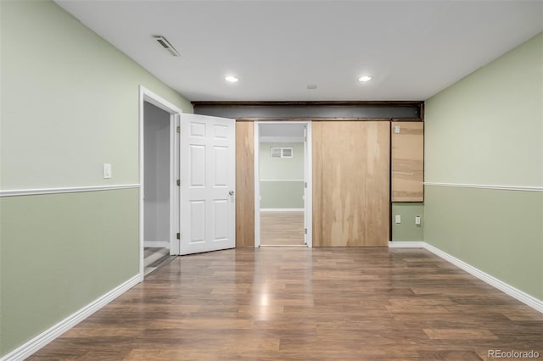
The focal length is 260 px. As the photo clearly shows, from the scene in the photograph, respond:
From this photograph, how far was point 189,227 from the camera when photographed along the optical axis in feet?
12.3

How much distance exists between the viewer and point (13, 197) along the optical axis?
1523 mm

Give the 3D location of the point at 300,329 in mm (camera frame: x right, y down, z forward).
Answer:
(210, 1070, 1891)

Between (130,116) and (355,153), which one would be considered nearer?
(130,116)

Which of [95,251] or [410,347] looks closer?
[410,347]

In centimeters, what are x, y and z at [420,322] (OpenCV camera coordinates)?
(112, 106, 197)

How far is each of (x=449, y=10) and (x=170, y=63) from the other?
2.47 metres

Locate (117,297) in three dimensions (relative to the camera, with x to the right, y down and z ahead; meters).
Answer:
(-1.41, 1.08, 2.41)

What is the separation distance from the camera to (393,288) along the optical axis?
258 centimetres

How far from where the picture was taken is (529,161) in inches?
90.5

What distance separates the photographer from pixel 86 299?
208cm

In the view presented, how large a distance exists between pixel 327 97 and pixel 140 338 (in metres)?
3.60

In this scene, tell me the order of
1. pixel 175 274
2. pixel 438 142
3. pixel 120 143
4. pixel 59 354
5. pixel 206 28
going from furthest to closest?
pixel 438 142
pixel 175 274
pixel 120 143
pixel 206 28
pixel 59 354

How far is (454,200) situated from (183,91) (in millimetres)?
3844

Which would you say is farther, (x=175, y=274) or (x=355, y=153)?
(x=355, y=153)

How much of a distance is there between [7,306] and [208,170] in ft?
8.58

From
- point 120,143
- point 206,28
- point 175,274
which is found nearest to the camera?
point 206,28

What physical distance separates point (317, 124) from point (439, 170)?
1.86 metres

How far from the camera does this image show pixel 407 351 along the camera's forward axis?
165 cm

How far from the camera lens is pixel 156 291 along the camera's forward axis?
256 cm

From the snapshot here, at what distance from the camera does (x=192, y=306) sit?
88.4 inches

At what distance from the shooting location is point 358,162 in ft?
13.6

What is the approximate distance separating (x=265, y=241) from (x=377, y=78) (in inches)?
119
